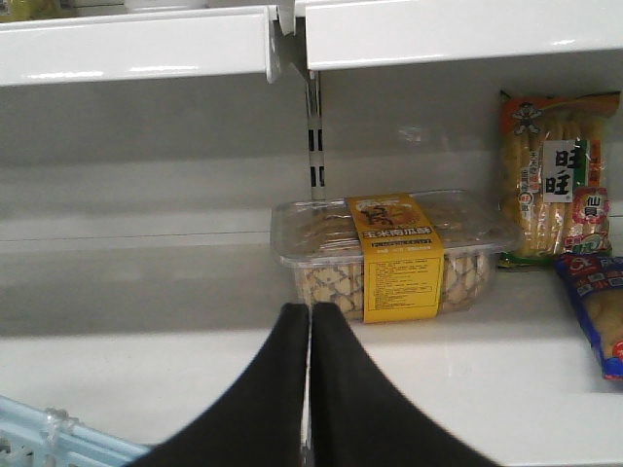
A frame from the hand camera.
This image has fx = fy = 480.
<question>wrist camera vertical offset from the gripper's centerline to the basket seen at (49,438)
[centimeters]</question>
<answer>down: 13.5 centimeters</answer>
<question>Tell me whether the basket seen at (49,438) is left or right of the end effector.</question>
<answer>left</answer>
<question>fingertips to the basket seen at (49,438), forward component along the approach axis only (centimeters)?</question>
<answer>10.2 centimeters</answer>
